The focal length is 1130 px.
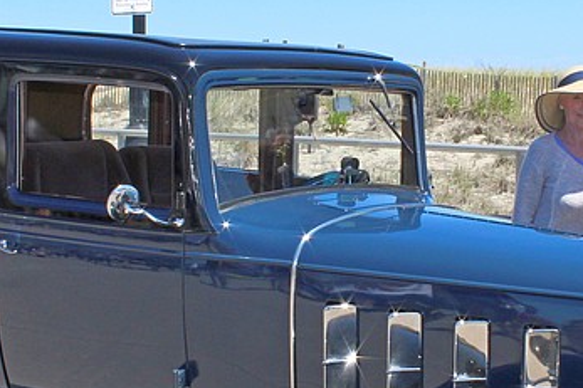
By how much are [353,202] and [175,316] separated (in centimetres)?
72

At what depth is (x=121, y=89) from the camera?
3.83 m

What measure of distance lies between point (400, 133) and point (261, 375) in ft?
4.27

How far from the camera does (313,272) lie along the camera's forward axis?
3.27m

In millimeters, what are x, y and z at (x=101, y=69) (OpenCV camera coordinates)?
(-611, -400, 3728)

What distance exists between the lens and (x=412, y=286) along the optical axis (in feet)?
10.3

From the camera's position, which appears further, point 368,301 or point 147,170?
point 147,170

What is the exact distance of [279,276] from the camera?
332 cm

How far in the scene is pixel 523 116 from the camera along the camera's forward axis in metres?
22.6

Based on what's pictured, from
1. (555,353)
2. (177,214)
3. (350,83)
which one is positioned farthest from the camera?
(350,83)

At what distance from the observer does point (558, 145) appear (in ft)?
14.1

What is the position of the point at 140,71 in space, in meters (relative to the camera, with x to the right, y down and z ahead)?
(-0.48, -0.39, 3.64)

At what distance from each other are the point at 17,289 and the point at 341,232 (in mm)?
1251

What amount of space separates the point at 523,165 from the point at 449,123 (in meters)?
18.7

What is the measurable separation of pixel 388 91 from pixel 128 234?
1241 mm

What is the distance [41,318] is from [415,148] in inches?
59.9

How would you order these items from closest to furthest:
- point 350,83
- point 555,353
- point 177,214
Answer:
point 555,353 < point 177,214 < point 350,83

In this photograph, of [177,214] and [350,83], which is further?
[350,83]

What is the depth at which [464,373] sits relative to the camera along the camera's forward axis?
308 centimetres

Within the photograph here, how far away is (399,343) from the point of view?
3160 millimetres

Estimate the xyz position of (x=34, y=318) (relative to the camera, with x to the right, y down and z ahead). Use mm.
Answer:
(-879, 428, 3924)

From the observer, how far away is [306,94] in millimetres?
4028

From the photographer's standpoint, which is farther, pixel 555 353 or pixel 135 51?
pixel 135 51
